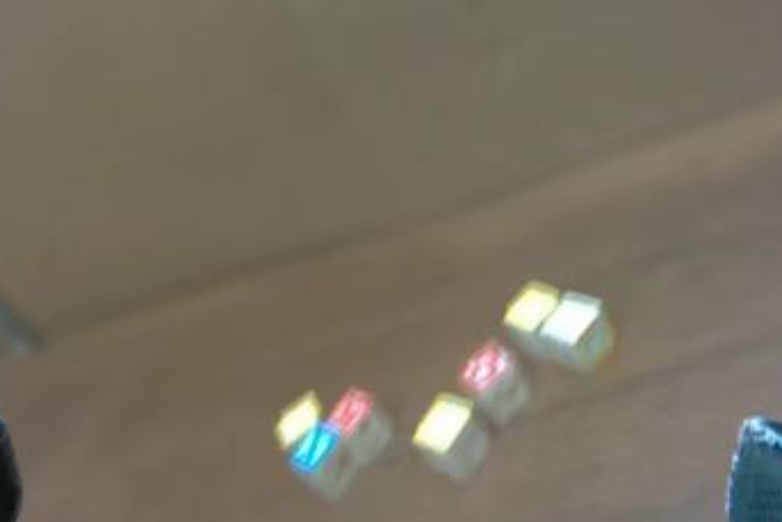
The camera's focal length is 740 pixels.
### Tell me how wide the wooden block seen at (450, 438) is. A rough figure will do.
43 millimeters

